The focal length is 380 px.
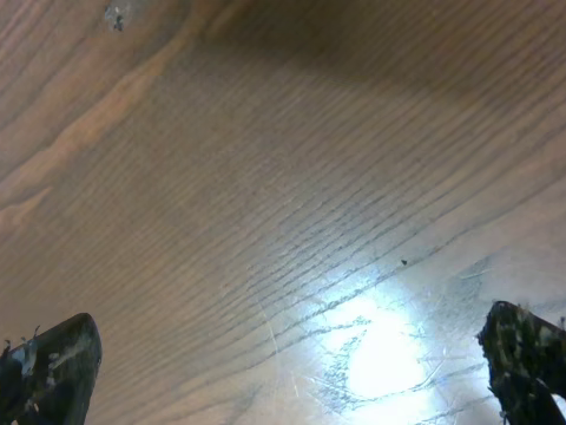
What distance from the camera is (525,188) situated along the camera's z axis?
0.624ft

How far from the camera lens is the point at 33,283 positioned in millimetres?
260

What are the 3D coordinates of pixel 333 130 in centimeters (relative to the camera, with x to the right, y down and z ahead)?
(2.6, -4.3, 20.1)

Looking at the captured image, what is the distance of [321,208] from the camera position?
212 mm

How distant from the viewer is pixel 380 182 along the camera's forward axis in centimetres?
20.3

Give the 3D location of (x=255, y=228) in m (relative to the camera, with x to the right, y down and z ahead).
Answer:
(-0.016, 0.009, 0.221)

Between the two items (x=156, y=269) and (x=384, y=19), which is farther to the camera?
(x=156, y=269)

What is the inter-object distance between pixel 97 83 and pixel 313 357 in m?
0.21

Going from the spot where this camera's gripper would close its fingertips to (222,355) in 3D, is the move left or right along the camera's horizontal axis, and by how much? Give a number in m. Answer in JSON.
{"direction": "left", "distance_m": 0.038}

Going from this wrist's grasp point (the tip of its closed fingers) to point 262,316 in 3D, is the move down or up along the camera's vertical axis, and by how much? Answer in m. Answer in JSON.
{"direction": "down", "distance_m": 0.029}

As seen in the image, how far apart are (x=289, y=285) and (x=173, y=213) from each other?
3.19 inches

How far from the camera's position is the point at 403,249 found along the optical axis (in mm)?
208

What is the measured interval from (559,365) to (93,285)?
25.3 centimetres

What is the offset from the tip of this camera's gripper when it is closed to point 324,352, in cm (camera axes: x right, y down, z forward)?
(2.6, 5.0, 13.6)

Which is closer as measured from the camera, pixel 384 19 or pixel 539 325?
pixel 539 325

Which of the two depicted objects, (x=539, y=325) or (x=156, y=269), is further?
(x=156, y=269)

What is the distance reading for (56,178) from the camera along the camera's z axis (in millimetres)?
239

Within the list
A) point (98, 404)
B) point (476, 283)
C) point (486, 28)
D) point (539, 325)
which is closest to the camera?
point (539, 325)

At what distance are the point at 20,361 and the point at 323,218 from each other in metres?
0.16

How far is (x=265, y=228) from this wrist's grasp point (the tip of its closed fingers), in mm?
128

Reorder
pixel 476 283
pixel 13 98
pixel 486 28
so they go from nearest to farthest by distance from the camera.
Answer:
1. pixel 486 28
2. pixel 476 283
3. pixel 13 98

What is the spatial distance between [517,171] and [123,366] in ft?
0.88

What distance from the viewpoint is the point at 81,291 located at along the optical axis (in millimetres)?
254

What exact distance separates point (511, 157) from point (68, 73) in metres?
0.25

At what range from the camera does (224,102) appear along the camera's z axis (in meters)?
0.21

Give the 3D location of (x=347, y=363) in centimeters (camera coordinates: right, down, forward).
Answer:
(3.8, 9.0, 23.0)

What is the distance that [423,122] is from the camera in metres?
0.19
